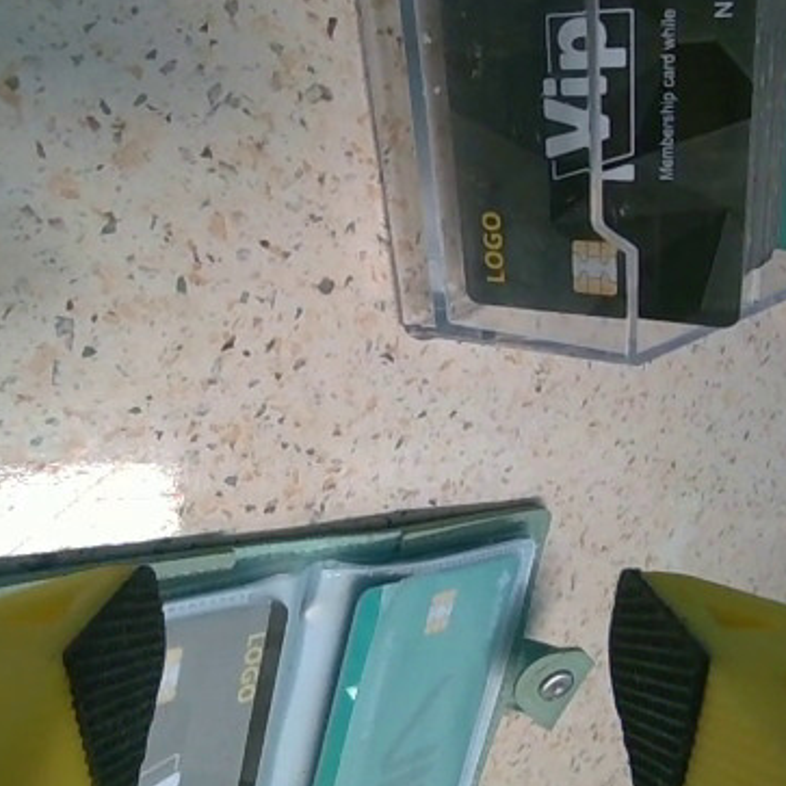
[request] Of the teal credit card @ (429, 633) or the dark grey credit card @ (198, 774), which would a left-moving sweep hit last?
[reply] the dark grey credit card
[request] If you flipped this picture across its horizontal axis, on which side of the dark grey credit card @ (198, 774) would the teal credit card @ (429, 633) be: left or right?
[reply] right
